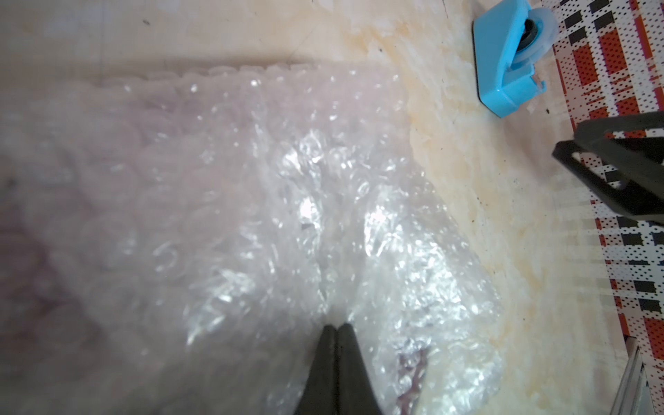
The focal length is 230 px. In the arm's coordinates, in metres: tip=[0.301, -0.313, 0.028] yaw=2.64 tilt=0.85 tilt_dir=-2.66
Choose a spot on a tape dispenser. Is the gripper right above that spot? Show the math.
Tape dispenser: at (506, 62)
Where the gripper would land: (315, 327)
Offset right in the picture ≈ 0.187 m
Offset up in the picture ≈ 0.201 m
Picture right, in the arm's axes = (cos(yaw), sin(yaw)) = (cos(2.64), sin(2.64)) = (-0.877, 0.481)
Picture up, in the arm's axes = (-sin(yaw), cos(yaw)) = (-0.481, -0.877)
Move = offset right × picture right + offset up × picture up = 0.187 × (-0.877, 0.481) + 0.201 × (-0.481, -0.877) = (-0.261, -0.086) m
Goal = tip + move = (0.301, -0.313) + (-0.261, -0.086) = (0.040, -0.399) m
Length of the move = √((-0.261)² + (-0.086)²) = 0.275 m
Lined up (within 0.02 m)? 0.275 ≥ 0.02, so no
